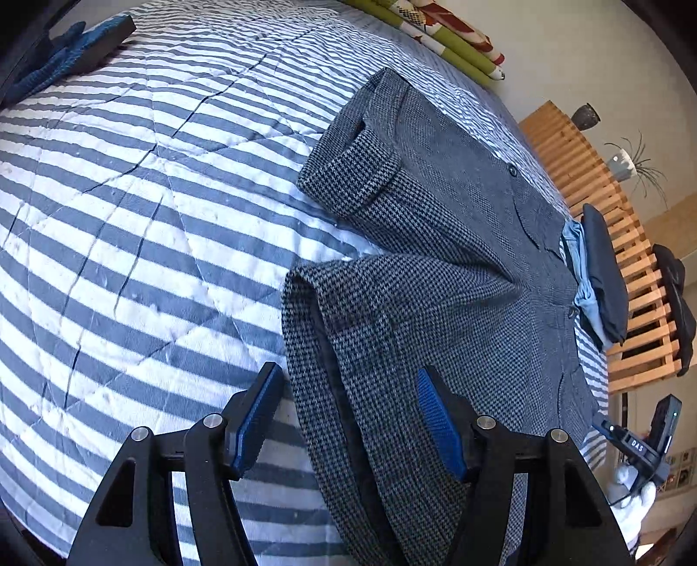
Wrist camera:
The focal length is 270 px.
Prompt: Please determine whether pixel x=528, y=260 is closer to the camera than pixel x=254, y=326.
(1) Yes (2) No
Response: 2

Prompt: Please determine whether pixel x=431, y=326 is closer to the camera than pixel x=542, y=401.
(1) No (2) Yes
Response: 2

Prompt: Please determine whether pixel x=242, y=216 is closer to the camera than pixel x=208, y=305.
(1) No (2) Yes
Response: 1

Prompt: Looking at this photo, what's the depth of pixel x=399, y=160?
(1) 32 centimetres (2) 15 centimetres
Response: 2

